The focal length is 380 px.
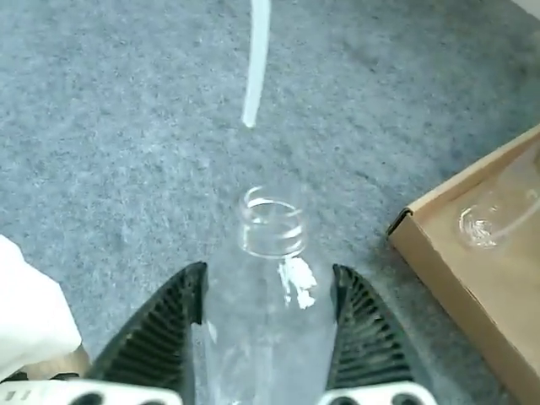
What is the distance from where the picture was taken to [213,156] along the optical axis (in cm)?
28.7

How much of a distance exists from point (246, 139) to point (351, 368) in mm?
235

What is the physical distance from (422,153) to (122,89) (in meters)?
0.247

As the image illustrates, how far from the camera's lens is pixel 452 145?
12.13 inches

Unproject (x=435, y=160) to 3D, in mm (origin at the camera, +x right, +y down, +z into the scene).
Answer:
(123, -33, 300)

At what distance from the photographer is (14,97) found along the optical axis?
0.301m

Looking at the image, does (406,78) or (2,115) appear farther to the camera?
(406,78)

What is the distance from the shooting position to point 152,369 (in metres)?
0.080

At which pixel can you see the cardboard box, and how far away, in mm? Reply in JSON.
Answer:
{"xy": [498, 295], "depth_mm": 250}

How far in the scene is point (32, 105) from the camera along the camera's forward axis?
298 millimetres

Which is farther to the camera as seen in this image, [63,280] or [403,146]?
[403,146]

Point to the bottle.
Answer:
(268, 288)

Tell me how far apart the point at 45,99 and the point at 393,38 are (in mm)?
308

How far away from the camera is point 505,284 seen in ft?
0.833

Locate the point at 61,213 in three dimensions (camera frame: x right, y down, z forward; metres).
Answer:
(-0.148, 0.007, 0.258)

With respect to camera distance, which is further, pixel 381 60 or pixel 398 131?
pixel 381 60

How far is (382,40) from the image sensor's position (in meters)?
0.361

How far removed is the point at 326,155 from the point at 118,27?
0.225 m

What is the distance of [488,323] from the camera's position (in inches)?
8.19
